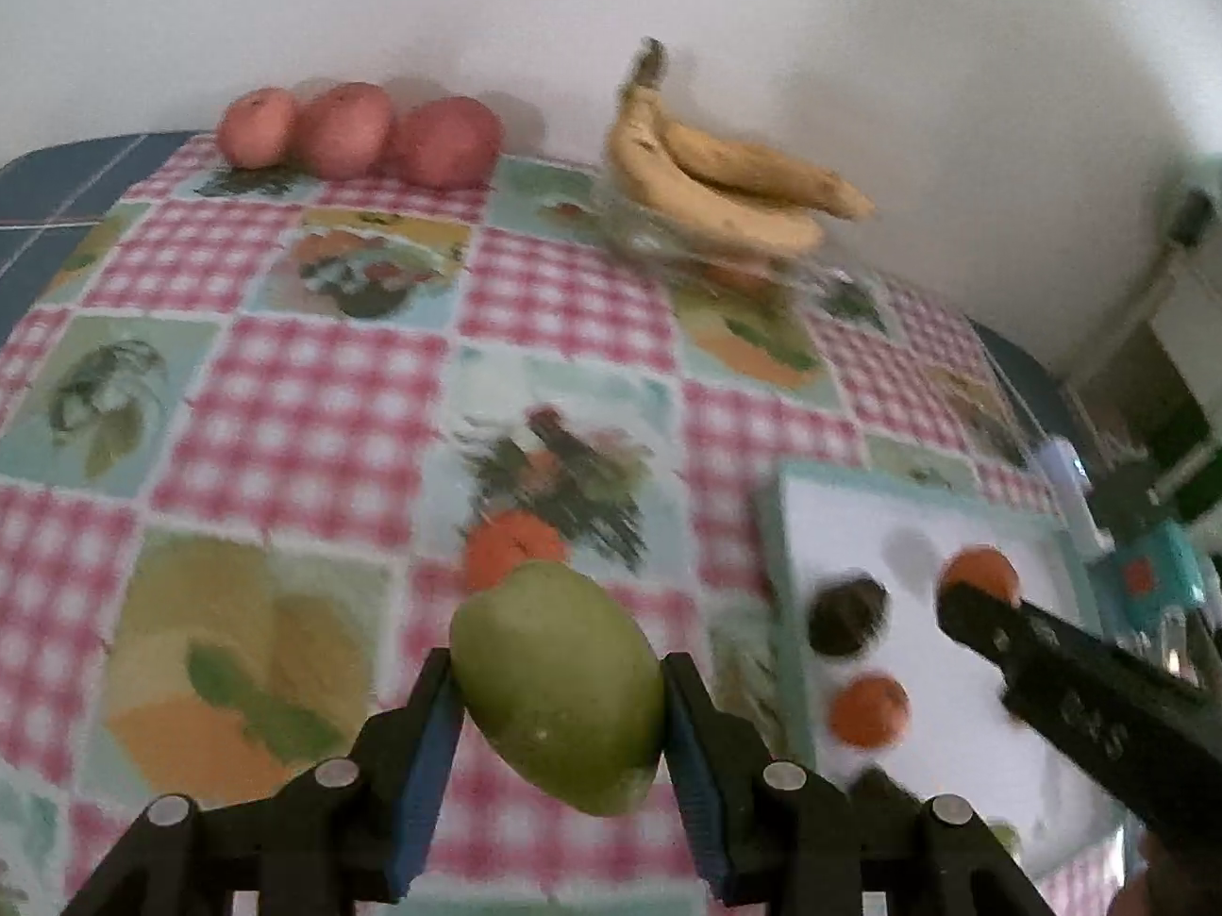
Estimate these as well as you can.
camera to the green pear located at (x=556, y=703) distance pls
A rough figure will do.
97mm
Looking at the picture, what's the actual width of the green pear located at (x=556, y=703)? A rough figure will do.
37mm
